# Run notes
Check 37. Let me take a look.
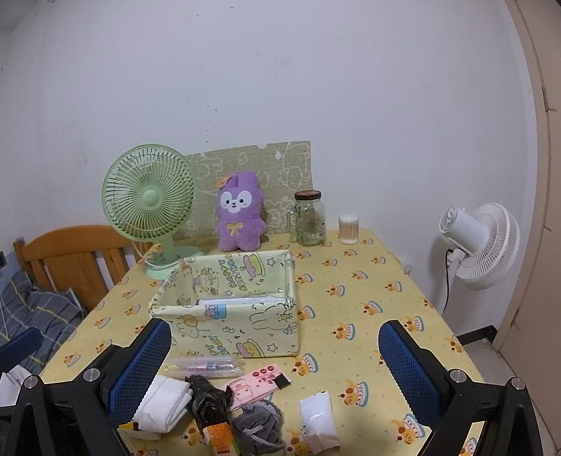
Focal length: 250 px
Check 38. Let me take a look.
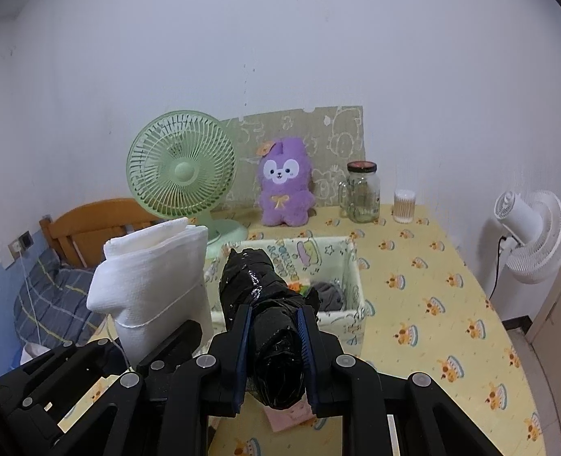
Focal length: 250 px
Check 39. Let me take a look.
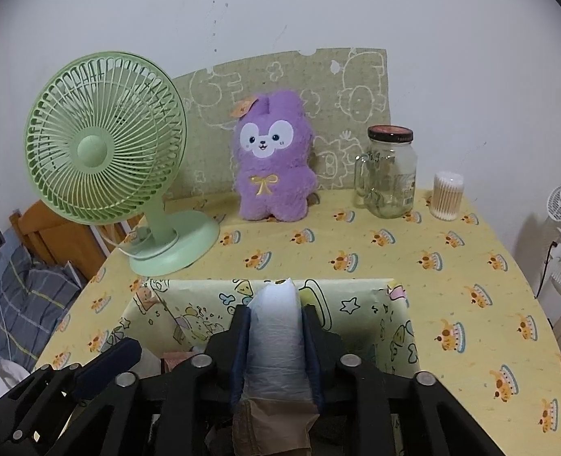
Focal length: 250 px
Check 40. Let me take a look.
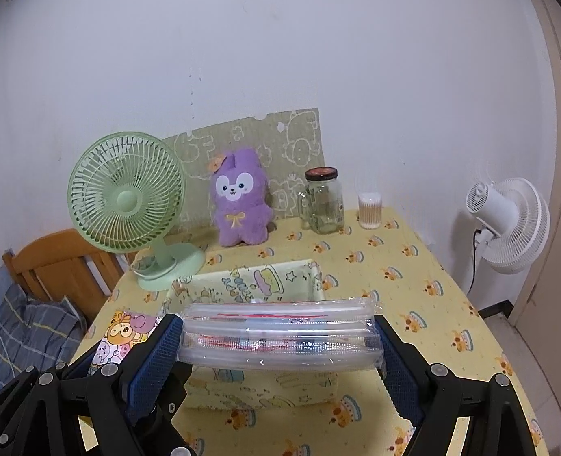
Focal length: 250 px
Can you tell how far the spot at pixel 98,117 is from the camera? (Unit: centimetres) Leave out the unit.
51.4
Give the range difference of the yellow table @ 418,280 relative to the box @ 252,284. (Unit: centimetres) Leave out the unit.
5.2
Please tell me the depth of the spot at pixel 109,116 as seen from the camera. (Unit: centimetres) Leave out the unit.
51.8
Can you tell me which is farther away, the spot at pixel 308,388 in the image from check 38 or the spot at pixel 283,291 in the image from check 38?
spot at pixel 283,291 in the image from check 38
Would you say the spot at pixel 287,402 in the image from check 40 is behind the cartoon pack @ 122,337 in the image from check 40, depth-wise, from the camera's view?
Yep.
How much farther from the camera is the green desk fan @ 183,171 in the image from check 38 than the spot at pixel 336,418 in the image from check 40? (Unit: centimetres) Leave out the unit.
20.4
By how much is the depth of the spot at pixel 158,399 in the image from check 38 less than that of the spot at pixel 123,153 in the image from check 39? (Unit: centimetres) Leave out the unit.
16.6
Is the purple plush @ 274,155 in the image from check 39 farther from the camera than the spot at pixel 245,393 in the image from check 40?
Yep.
